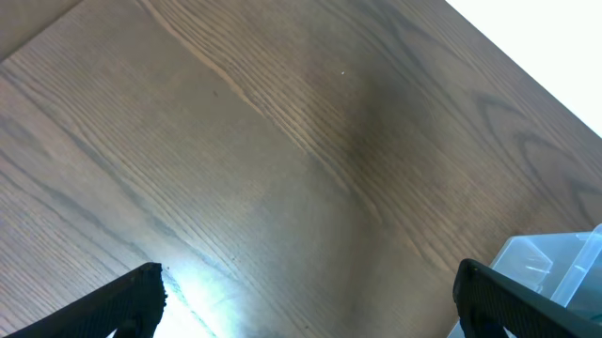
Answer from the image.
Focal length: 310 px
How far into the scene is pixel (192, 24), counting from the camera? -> 0.434 m
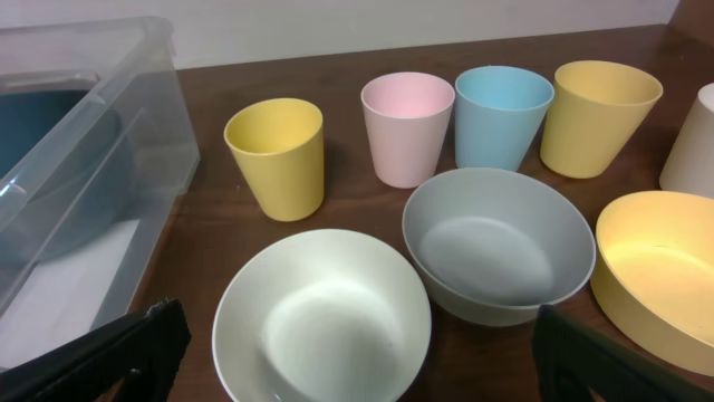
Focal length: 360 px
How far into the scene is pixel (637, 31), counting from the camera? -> 0.562 m
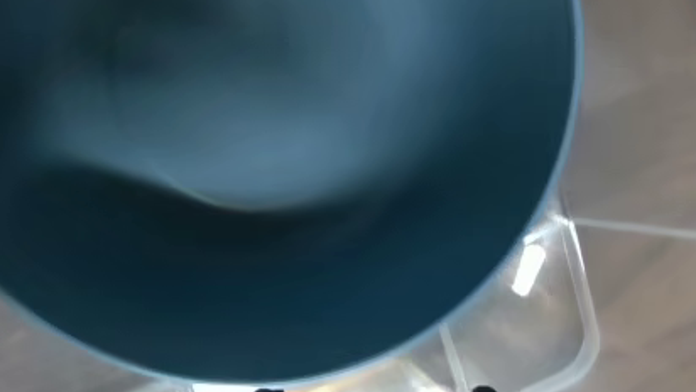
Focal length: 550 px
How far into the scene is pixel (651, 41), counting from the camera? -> 0.239 m
